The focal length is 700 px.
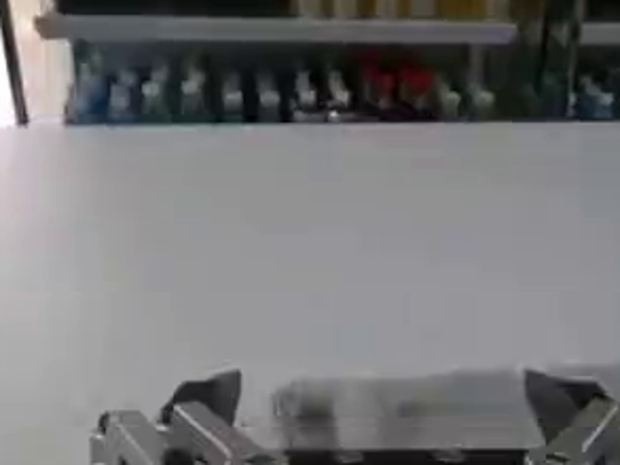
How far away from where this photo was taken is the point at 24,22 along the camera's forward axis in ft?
4.199

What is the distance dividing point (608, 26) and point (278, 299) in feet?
4.028

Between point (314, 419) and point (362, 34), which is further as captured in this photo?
point (362, 34)

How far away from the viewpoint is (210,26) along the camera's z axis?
1262mm

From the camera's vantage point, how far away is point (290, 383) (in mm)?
311

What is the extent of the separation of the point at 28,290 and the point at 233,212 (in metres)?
0.135

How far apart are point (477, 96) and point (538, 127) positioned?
833mm

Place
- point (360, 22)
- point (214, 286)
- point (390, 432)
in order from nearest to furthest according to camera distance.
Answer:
point (390, 432) < point (214, 286) < point (360, 22)

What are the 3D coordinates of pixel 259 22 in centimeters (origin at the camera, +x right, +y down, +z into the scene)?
(-9.1, -38.3, 126.7)

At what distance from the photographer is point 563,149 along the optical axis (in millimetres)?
567

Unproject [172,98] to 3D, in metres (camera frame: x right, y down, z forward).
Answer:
(-0.269, -0.265, 1.384)

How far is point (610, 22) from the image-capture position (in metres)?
1.346

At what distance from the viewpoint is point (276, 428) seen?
11.23 inches

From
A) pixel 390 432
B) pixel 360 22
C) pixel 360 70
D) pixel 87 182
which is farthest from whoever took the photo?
pixel 360 70

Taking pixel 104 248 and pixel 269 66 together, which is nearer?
pixel 104 248

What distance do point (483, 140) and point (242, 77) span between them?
3.306 feet

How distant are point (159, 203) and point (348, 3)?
0.942m

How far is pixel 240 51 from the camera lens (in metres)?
1.533

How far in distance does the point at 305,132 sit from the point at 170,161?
12.1 centimetres

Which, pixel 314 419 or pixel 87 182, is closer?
pixel 314 419

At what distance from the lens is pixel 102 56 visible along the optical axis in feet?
5.032

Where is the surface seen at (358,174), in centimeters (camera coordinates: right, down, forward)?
(3.7, -4.3, 51.6)

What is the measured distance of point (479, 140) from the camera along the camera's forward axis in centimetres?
58.2
